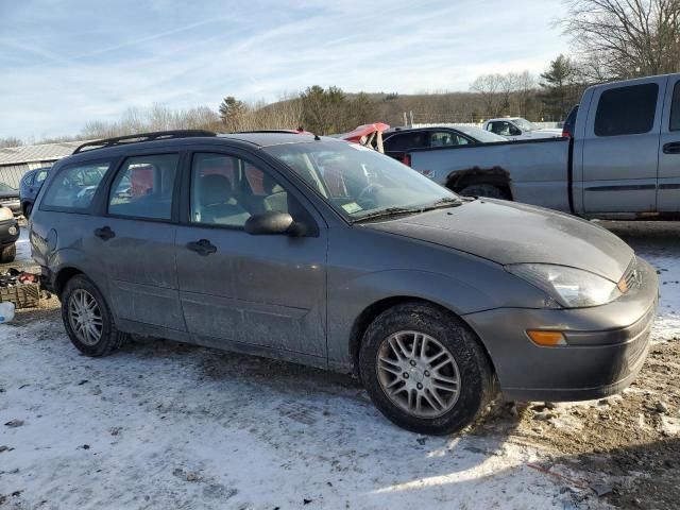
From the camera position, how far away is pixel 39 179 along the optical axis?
752 inches

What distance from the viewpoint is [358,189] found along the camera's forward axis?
372 centimetres

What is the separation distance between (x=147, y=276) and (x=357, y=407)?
1818mm

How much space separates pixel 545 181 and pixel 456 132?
212 inches

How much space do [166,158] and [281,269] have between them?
4.71 feet

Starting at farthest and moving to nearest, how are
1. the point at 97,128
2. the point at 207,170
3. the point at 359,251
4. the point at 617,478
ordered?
the point at 97,128 > the point at 207,170 > the point at 359,251 > the point at 617,478

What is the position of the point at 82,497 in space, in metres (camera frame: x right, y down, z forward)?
(-1.29, 1.21, 2.86)

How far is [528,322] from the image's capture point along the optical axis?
2.71 meters

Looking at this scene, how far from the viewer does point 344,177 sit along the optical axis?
3781mm

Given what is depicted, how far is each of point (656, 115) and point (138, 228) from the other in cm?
561

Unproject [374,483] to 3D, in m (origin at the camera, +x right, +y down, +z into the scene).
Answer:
(0.17, 1.09, 2.74)

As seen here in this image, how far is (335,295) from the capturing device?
3.25m

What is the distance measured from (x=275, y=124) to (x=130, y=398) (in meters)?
31.7

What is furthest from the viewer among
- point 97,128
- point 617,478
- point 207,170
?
point 97,128

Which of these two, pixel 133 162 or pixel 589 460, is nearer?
pixel 589 460

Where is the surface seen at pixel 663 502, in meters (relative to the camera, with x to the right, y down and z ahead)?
(1.37, 1.05, 2.43)

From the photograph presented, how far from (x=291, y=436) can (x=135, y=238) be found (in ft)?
6.36

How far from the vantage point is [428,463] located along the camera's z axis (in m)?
2.86

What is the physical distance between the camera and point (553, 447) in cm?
291

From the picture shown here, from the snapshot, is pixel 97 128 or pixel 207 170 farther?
pixel 97 128

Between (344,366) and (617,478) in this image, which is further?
(344,366)

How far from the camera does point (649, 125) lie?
641 centimetres

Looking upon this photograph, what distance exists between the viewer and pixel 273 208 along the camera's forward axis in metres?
3.61
